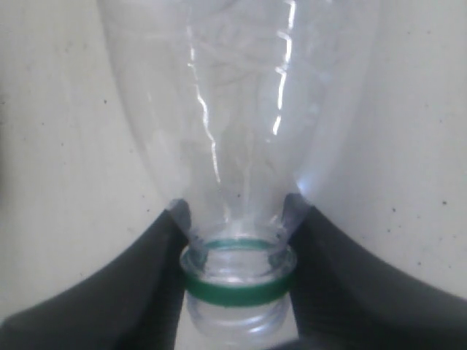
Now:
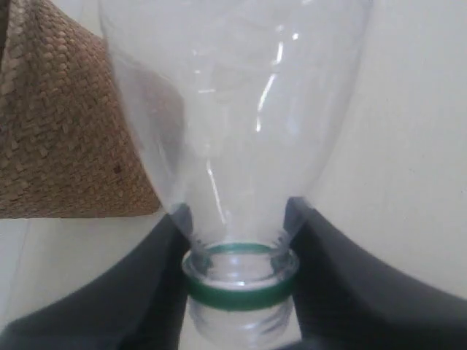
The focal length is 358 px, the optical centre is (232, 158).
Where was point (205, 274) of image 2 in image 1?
moved
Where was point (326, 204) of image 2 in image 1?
[442, 83]
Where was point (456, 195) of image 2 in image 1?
out of view
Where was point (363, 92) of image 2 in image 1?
out of view
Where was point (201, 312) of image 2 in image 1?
moved
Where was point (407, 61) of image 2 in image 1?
out of view
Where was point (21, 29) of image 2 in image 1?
out of view
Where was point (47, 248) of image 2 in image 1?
out of view
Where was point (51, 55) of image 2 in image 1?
out of view
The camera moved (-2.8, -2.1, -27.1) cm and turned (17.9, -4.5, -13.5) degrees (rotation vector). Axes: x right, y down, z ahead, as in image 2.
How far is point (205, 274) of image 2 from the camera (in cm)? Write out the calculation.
In image 1: it moved, so can't triangulate
Estimated depth ≈ 10.5 cm
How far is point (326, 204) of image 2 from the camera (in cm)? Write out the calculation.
In image 1: (442, 83)
Lens distortion: small
Without the rotation = (442, 83) rotated by (-17.9, 4.5, 13.5) degrees = (482, 252)
Parallax in x = 482 - 326 = 156 px
Pixels from centre = 482 - 232 = 250 px
Depth = (focal length * move right - pixels from centre * move ahead) / parallax = (358 * (-2.8) - 250 * (-27.1)) / 156 = (-1002.4 - (-6775)) / 156 = 5772.6 / 156 = 37.0 cm
